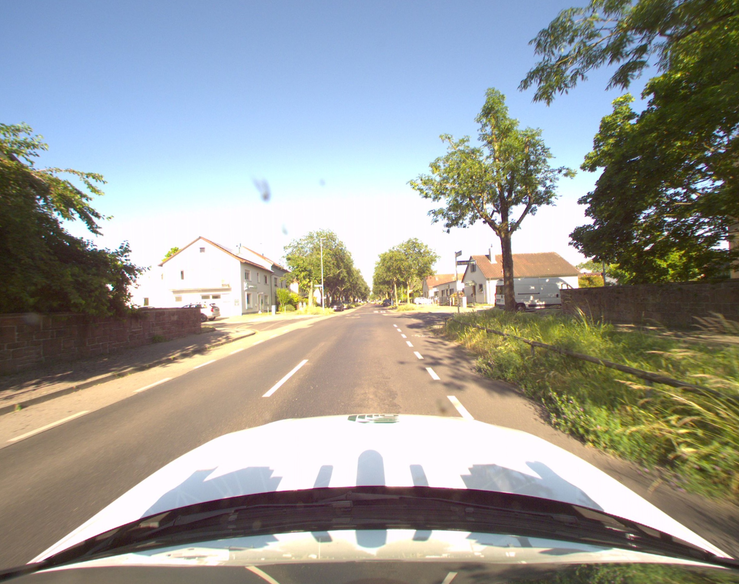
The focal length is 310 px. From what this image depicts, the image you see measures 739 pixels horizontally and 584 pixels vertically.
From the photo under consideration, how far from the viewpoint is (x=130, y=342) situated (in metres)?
11.0

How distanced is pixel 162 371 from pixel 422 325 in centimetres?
1140

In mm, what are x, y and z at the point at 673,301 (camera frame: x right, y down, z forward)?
(9715, 297, 10012)

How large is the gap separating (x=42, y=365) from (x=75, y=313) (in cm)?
161

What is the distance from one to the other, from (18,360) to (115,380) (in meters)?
2.88

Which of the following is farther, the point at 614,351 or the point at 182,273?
the point at 182,273

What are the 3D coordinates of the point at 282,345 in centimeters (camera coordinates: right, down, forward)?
(-295, 179, 1052)

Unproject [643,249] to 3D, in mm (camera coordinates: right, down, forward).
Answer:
(11765, -1812, 13479)

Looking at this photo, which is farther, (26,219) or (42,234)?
(42,234)

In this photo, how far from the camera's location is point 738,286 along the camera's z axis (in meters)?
8.23

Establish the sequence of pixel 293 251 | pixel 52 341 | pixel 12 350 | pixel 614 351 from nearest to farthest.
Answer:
pixel 614 351
pixel 12 350
pixel 52 341
pixel 293 251

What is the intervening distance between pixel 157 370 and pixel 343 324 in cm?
1031

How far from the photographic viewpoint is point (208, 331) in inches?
637

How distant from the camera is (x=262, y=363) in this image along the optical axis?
7585 mm

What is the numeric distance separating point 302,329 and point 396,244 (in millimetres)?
22114

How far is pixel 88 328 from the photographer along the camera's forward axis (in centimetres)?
938

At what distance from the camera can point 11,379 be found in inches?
267

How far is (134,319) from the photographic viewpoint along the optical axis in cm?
1125

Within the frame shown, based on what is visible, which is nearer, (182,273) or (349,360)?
(349,360)

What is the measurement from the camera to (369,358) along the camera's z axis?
7843mm

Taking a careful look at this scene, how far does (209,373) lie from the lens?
22.9 ft

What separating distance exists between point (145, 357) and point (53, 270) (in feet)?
10.4

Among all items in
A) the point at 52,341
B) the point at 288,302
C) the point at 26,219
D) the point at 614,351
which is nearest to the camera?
the point at 614,351
